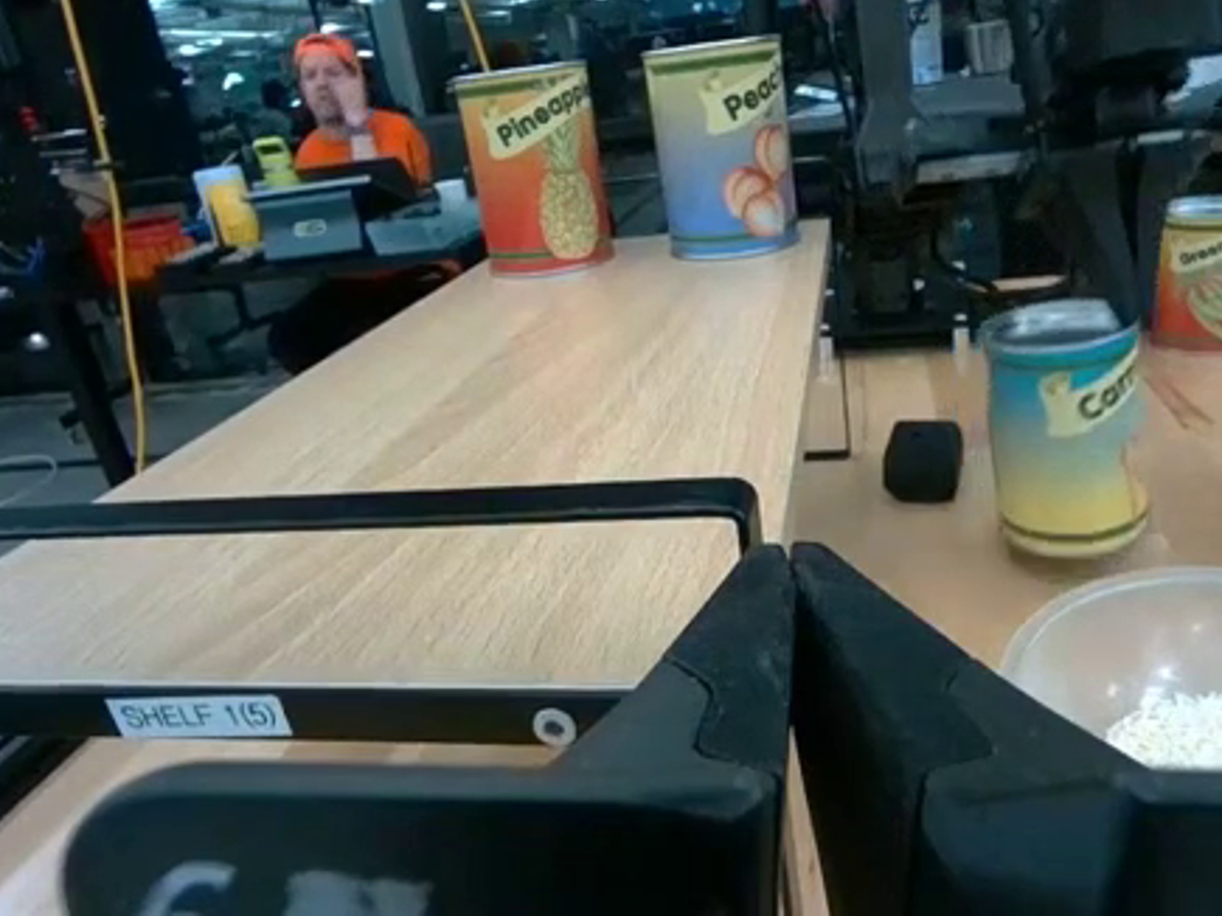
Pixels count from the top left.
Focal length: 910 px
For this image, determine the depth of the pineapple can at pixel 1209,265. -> 24.7 in.
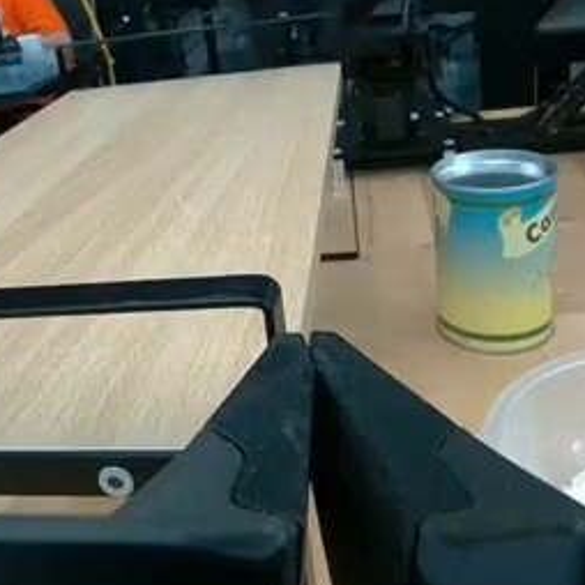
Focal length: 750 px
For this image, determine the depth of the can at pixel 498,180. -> 15.9 in.
